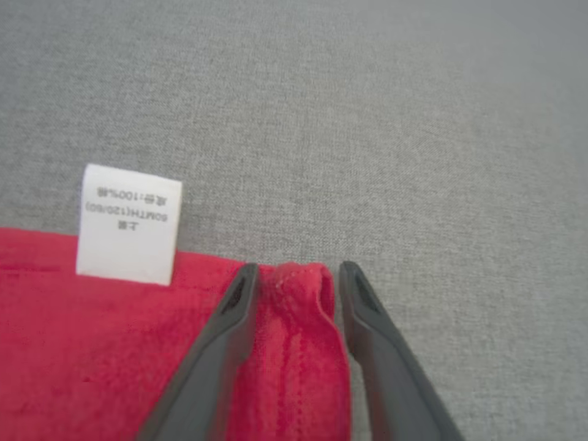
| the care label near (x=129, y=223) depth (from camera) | 81 mm |
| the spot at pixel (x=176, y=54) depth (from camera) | 143 mm |
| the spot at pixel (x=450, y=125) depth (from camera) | 151 mm |
